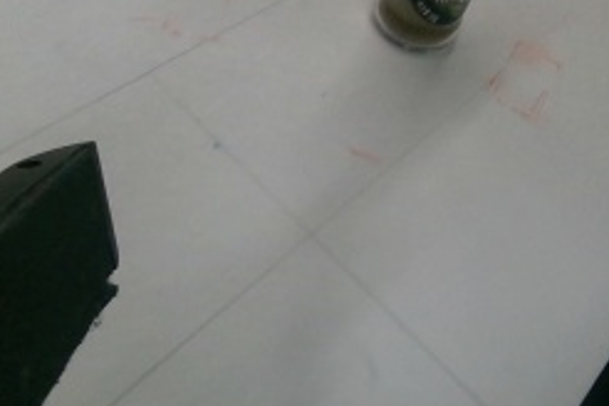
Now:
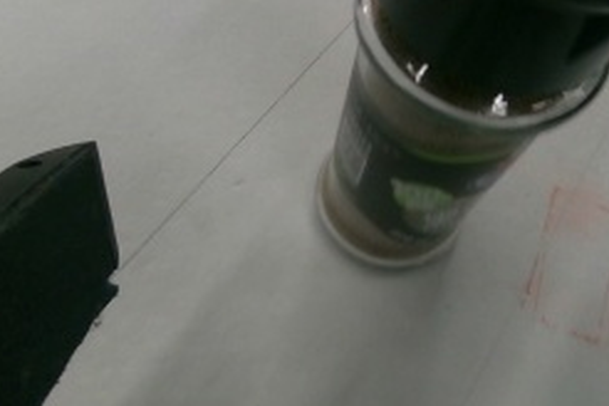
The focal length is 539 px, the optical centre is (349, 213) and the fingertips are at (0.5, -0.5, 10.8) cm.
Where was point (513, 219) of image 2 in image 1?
[490, 48]
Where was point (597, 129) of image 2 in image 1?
[554, 20]
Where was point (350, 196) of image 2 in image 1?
out of view
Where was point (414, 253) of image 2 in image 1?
[429, 38]
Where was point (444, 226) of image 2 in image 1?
[448, 1]
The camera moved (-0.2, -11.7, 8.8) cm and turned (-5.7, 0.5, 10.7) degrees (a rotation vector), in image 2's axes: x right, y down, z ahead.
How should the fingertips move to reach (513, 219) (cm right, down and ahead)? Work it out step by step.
Same point in image 1: (490, 48)
Lens distortion: small
Without the rotation = (490, 48) rotated by (5.7, -0.5, -10.7) degrees = (451, -36)
Parallax in y = -36 - 219 = -255 px
Pixels from centre = -36 - 213 = -249 px
Depth = (focal length * move down - pixels from centre * move ahead) / parallax = (539 * (-11.7) - (-249) * 8.8) / (-255) = (-6306.3 - (-2191.2)) / (-255) = -4115.1 / (-255) = 16.1 cm
Right of the camera = (x - centre x) * depth / focal length = (513 - 349) * 16.1 / 539 = 4.9 cm
Down from the camera = (y - centre y) * depth / focal length = (219 - 213) * 16.1 / 539 = 0.2 cm
From the fingertips = (right, down, depth) - fingertips = (4.9, 0.2, 16.1) - (0.5, -0.5, 10.8) = (4.4, 0.7, 5.3) cm
Between the fingers? no
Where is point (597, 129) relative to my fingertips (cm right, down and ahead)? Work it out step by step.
Same point in image 1: (554, 20)
Lens distortion: small
Without the rotation = (554, 20) rotated by (5.7, -0.5, -10.7) degrees = (512, -78)
Parallax in y = -78 - 129 = -207 px
Pixels from centre = -78 - 213 = -291 px
Depth = (focal length * move down - pixels from centre * move ahead) / parallax = (539 * (-11.7) - (-291) * 8.8) / (-207) = (-6306.3 - (-2560.8)) / (-207) = -3745.5 / (-207) = 18.1 cm
Right of the camera = (x - centre x) * depth / focal length = (597 - 349) * 18.1 / 539 = 8.3 cm
Down from the camera = (y - centre y) * depth / focal length = (129 - 213) * 18.1 / 539 = -2.8 cm
From the fingertips = (right, down, depth) - fingertips = (8.3, -2.8, 18.1) - (0.5, -0.5, 10.8) = (7.8, -2.3, 7.3) cm
Between the fingers? no
